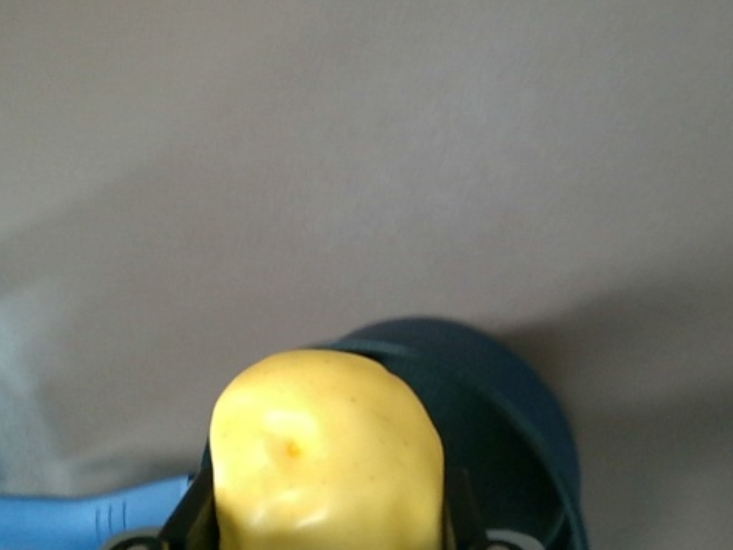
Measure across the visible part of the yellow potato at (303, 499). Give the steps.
Actual span ≈ 5.1 cm
Endpoints: (216, 499), (442, 499)
Apparent span = 442 - 216 = 226 px
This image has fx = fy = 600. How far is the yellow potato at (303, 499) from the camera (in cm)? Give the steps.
Distance from the camera = focal length · actual span / apparent span = 600 · 5.1 / 226 = 13.5 cm
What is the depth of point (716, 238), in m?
0.260
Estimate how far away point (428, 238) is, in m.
0.304
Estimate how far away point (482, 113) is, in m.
0.287
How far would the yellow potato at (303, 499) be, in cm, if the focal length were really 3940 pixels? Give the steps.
Distance from the camera = focal length · actual span / apparent span = 3940 · 5.1 / 226 = 88.9 cm
